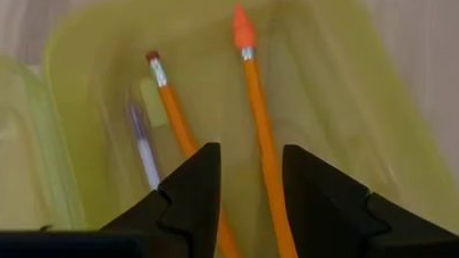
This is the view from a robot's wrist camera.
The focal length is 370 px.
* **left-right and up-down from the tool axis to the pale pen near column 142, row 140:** left by 5.0 centimeters, down by 2.4 centimeters
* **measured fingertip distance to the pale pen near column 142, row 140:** 8.5 centimeters
